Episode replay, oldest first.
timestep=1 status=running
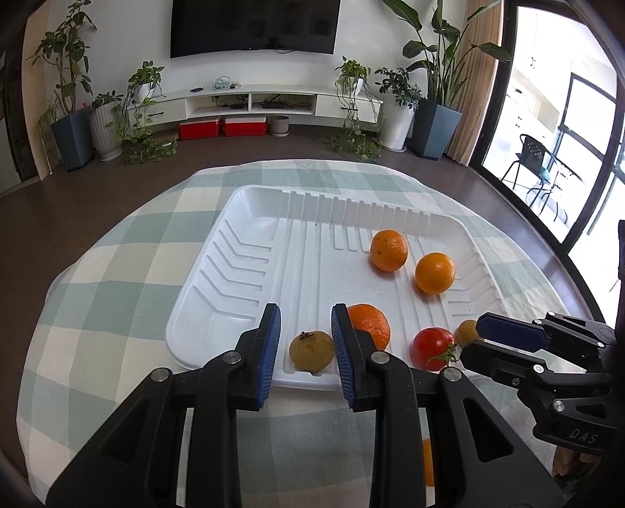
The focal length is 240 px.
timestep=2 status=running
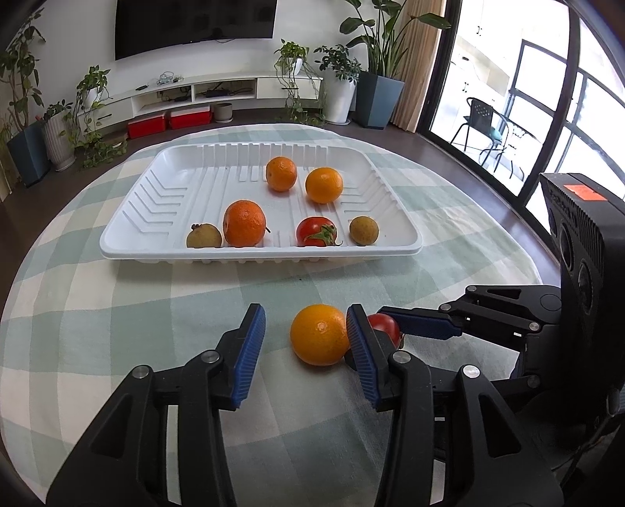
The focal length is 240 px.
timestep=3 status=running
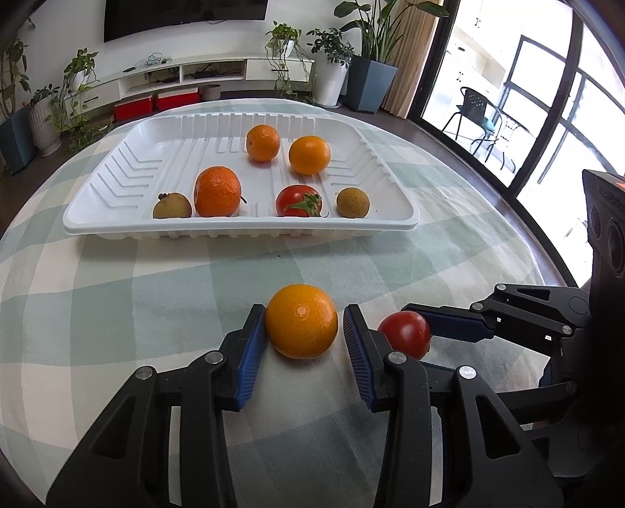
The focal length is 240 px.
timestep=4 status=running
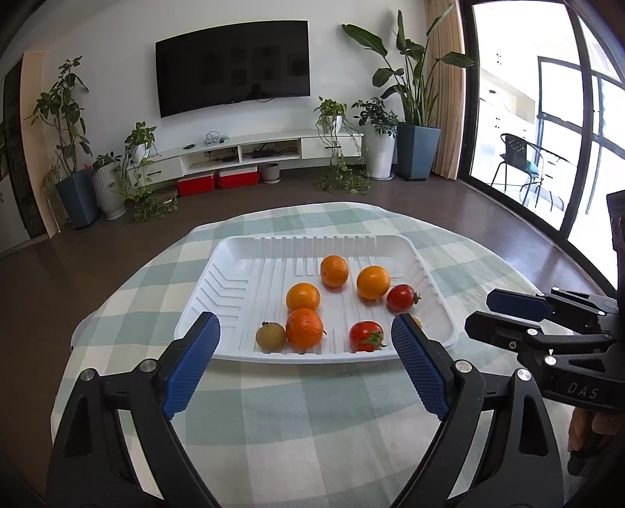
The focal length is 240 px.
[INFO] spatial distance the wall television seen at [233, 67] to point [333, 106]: 0.93 meters
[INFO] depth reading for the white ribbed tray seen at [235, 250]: 0.34 meters
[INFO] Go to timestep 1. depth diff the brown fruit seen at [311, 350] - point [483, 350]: 0.04 meters
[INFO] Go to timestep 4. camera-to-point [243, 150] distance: 1.93 meters
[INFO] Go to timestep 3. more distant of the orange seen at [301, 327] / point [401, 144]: point [401, 144]
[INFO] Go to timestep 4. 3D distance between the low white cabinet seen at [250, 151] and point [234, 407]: 2.10 meters
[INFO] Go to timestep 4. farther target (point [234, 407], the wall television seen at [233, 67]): the wall television seen at [233, 67]
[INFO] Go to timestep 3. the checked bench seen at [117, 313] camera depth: 0.11 meters
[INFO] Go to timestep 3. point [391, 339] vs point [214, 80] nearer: point [391, 339]
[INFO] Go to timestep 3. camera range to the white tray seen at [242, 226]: 0.13 meters
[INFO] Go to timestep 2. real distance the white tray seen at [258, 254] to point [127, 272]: 0.12 meters
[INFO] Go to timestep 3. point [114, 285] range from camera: 0.12 meters
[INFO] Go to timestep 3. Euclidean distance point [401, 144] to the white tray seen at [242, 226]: 0.33 meters
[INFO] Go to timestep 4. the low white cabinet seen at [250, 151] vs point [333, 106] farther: the low white cabinet seen at [250, 151]
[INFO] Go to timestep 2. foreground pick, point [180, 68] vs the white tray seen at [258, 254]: the white tray seen at [258, 254]
